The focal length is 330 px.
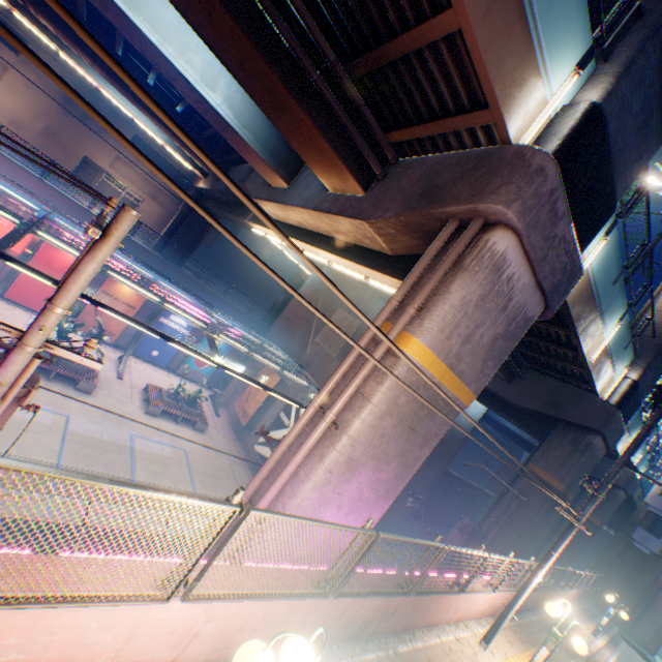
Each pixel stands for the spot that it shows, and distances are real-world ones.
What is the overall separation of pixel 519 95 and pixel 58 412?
19595 millimetres

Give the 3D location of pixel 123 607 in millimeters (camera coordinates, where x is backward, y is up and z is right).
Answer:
(-3094, -2586, -1938)

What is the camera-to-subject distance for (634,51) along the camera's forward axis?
21.2 ft

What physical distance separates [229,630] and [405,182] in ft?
29.5

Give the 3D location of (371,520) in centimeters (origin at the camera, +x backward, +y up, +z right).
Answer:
(-500, -287, 62)

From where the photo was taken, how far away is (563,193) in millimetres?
6609

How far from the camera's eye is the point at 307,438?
21.5 ft

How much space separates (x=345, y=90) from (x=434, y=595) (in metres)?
11.6

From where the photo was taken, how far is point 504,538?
15.3 meters

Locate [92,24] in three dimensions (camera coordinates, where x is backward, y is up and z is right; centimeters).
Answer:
(-1667, 1545, -1201)

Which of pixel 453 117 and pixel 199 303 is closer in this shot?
pixel 453 117

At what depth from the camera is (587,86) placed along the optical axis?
6.76 metres

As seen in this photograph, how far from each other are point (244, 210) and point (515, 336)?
18.0 metres

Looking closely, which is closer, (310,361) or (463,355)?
(463,355)

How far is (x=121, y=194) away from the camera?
127 feet

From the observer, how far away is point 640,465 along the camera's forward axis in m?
27.8

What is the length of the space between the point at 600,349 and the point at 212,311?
1837 centimetres

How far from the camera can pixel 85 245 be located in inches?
805

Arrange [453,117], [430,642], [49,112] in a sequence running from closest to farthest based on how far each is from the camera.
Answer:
[453,117]
[430,642]
[49,112]

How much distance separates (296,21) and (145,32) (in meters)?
5.98

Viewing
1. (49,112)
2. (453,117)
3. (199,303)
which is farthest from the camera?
(49,112)

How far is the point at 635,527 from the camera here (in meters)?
26.5

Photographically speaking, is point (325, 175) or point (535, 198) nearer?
point (535, 198)
